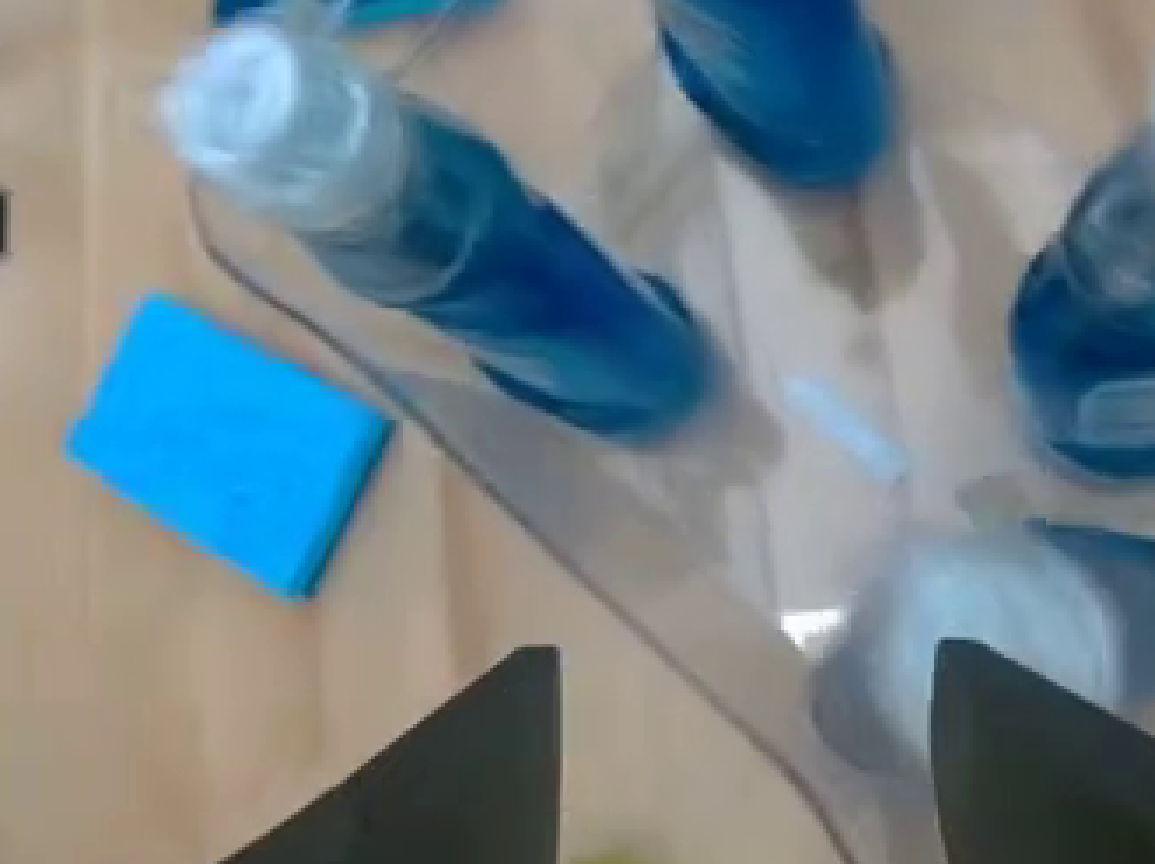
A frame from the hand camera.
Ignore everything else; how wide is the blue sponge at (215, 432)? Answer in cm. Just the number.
6.3

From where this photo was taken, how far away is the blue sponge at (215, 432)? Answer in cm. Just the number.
36.4

